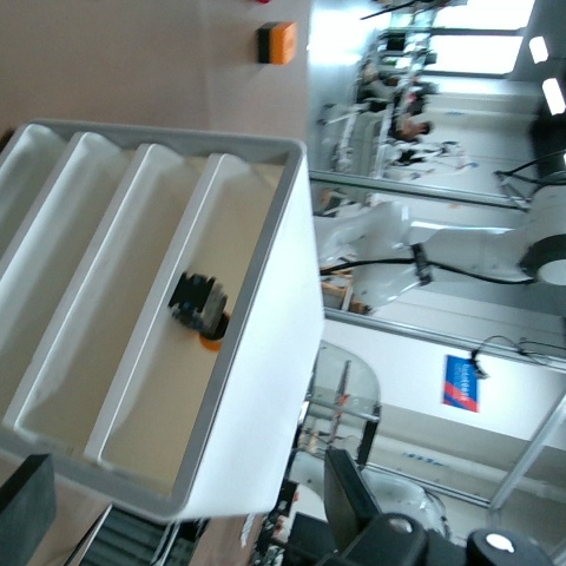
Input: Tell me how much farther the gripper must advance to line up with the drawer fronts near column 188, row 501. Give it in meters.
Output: 0.084 meters
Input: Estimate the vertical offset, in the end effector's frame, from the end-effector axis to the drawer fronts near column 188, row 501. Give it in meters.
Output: down by 0.064 meters
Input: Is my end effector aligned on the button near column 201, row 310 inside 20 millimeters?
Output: no
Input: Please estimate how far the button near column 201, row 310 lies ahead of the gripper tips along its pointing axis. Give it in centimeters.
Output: 18.0 centimeters
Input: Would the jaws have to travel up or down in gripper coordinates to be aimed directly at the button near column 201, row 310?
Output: up
